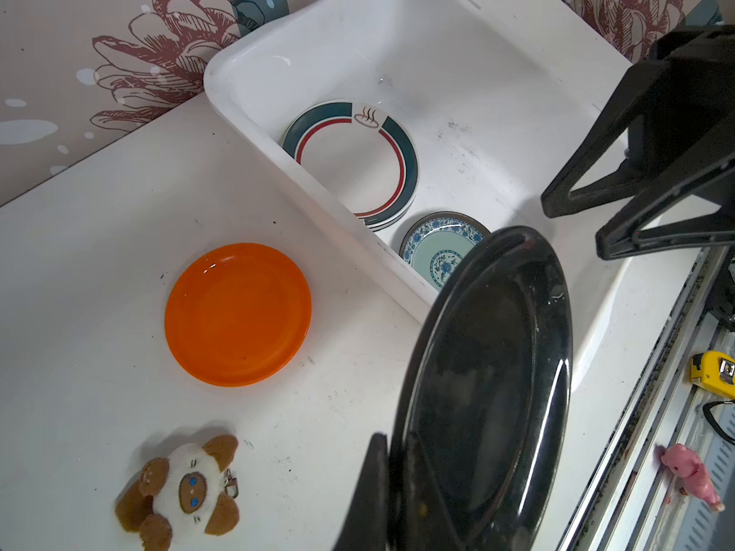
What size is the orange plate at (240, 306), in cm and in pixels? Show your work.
Actual span ~ 15.0 cm
Opposite edges: (238, 243), (238, 385)
Span in pixels = 385 - 243 = 142 px
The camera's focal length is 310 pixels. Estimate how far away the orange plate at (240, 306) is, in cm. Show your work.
Distance from the camera = focal length * actual span / span in pixels = 310 * 15.0 / 142 = 32.7 cm
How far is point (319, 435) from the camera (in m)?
0.34
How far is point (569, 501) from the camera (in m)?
0.37
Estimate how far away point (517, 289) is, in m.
0.15
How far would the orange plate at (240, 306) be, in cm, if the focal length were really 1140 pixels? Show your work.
Distance from the camera = focal length * actual span / span in pixels = 1140 * 15.0 / 142 = 120.4 cm
